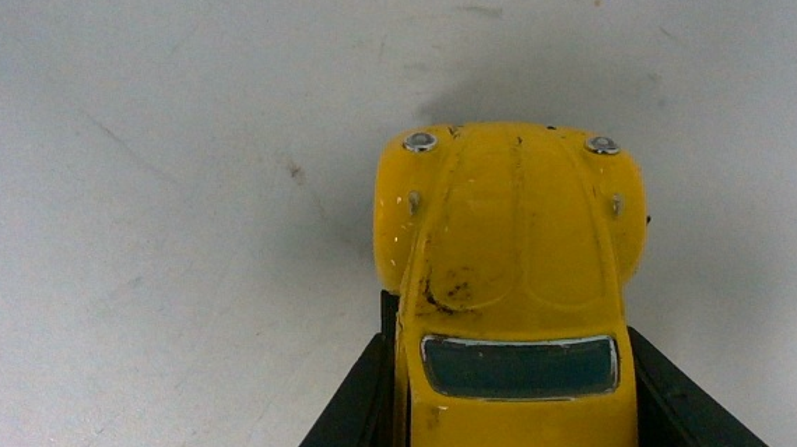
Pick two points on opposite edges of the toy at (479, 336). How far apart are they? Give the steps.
Physical size ≈ 3.5 cm
Endpoints: (395, 336), (628, 336)
Size in the image = 628 - 395 = 233 px
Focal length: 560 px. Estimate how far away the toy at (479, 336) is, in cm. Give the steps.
Distance = focal length × physical size / size in the image = 560 × 3.5 / 233 = 8.4 cm
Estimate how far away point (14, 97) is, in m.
0.099
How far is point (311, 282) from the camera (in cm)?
11.0
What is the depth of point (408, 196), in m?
0.086
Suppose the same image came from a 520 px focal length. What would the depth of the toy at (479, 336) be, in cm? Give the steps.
Distance = focal length × physical size / size in the image = 520 × 3.5 / 233 = 7.8 cm
